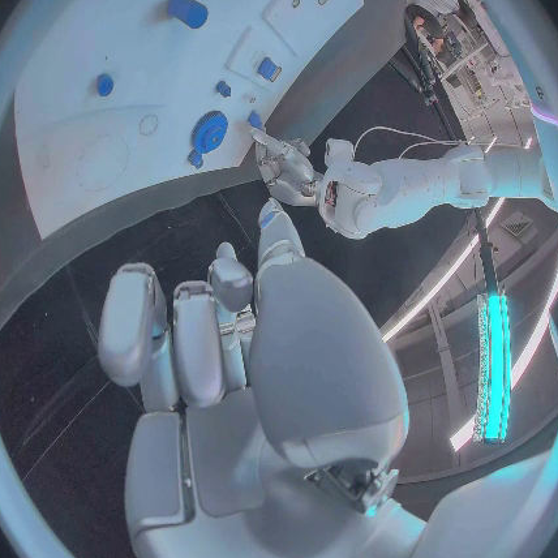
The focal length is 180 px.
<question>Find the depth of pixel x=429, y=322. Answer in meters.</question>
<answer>2.287m from the camera.</answer>
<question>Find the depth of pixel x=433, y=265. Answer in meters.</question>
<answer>0.971m from the camera.</answer>
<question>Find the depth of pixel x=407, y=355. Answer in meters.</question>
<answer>2.346m from the camera.</answer>
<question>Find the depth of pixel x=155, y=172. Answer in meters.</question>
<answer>0.200m from the camera.</answer>
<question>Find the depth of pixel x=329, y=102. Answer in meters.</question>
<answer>0.429m from the camera.</answer>
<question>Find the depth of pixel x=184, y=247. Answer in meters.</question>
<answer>0.738m from the camera.</answer>
